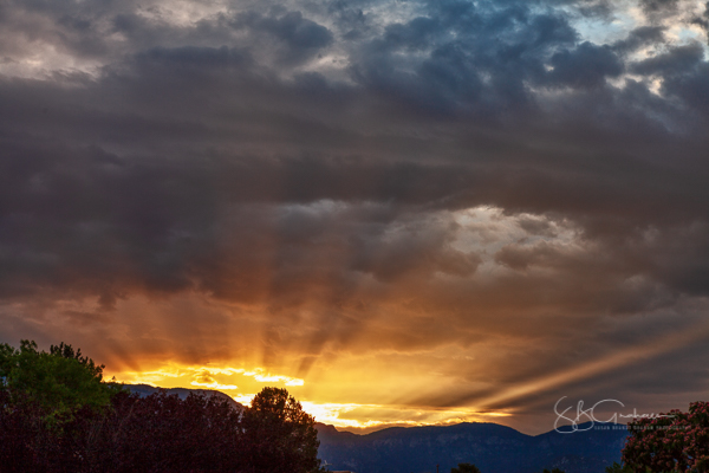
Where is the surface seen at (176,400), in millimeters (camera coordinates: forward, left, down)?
(42531, 12321, 11338)

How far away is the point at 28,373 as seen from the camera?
54.6 meters

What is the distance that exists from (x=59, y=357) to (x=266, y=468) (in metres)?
34.0

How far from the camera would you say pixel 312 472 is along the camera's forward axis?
75.4 meters

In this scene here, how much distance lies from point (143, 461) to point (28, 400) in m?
16.5

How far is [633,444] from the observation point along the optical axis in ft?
137

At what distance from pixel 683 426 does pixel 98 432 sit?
114 feet

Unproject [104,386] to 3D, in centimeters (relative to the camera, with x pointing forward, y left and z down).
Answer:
(6322, 2574, 1539)

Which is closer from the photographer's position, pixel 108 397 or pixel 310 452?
pixel 108 397

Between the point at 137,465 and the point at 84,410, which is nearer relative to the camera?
the point at 137,465

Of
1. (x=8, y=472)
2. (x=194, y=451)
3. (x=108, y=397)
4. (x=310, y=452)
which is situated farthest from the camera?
(x=310, y=452)

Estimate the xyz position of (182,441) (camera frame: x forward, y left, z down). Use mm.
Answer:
(31266, 8756, 10441)

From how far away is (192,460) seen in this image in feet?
104

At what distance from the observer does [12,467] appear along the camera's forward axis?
26922 millimetres

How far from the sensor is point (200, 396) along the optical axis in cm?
5025

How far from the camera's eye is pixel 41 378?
55312mm

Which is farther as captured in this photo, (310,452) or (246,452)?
(310,452)

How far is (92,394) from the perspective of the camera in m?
59.3

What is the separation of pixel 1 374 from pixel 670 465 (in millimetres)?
54316

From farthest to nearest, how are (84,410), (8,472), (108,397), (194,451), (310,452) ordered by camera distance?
(310,452) → (108,397) → (84,410) → (194,451) → (8,472)

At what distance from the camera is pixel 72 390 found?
2302 inches

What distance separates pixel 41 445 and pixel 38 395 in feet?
90.2

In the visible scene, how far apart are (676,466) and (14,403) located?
41804mm
